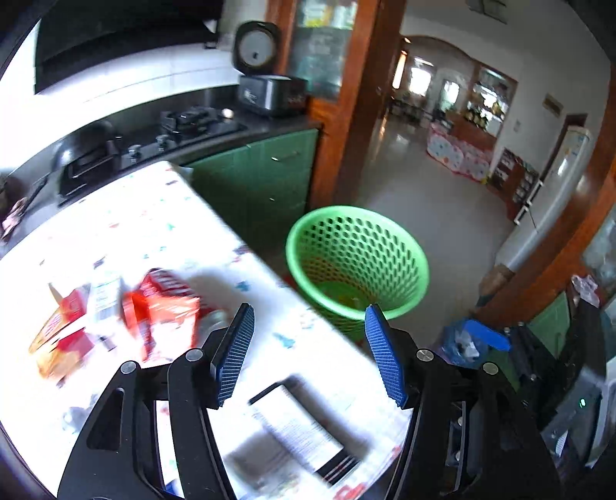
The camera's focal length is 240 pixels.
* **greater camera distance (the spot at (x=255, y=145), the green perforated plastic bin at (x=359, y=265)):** the spot at (x=255, y=145)
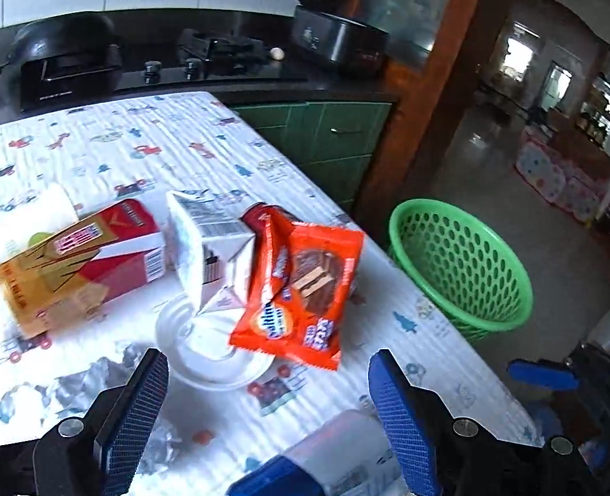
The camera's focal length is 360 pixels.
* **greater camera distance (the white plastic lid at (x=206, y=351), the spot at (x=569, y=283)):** the spot at (x=569, y=283)
